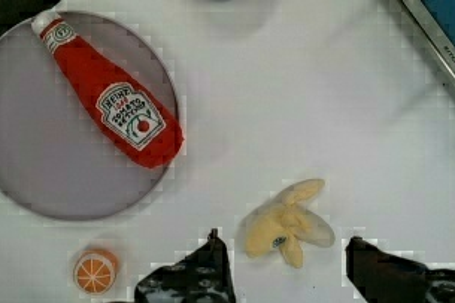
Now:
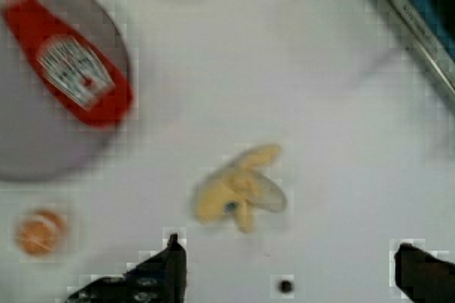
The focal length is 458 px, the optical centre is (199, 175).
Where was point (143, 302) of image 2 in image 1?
on the gripper
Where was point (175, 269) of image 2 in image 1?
on the gripper
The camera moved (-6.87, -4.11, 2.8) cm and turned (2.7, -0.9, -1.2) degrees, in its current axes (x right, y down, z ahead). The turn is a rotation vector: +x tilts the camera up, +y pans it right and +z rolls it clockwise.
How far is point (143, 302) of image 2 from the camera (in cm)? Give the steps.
In image 1: it moves with the camera, so can't triangulate
Depth by eye ≈ 11.4 cm
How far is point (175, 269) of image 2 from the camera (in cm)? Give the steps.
In image 1: it moves with the camera, so can't triangulate
Depth by eye ≈ 13.6 cm
